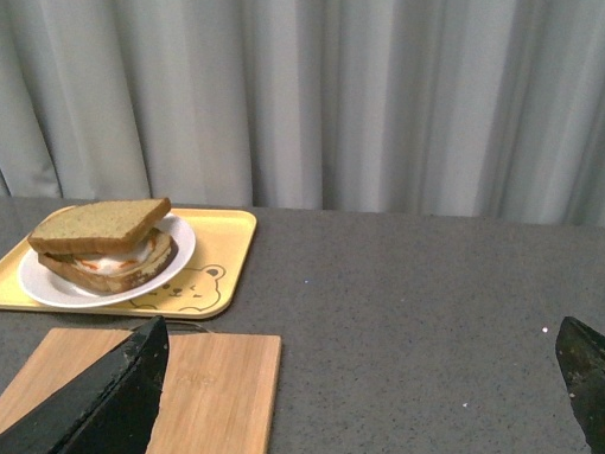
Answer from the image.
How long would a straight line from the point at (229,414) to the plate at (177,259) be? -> Going straight from the point at (229,414) to the plate at (177,259) covers 21.7 centimeters.
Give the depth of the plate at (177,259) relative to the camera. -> The distance from the camera to the plate at (177,259) comes out to 55.7 centimeters.
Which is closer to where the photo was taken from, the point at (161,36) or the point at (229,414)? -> Looking at the point at (161,36) and the point at (229,414), the camera sits closer to the point at (229,414).
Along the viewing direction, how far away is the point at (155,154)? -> The z-distance from the camera to the point at (155,154) is 73.0 centimeters.
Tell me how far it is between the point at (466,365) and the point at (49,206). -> The point at (466,365) and the point at (49,206) sit about 66.4 centimeters from each other.
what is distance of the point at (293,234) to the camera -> From the viewpoint of this photo, the point at (293,234) is 67.7 centimeters away.
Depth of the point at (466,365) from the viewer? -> The point at (466,365) is at a depth of 45.6 centimeters.
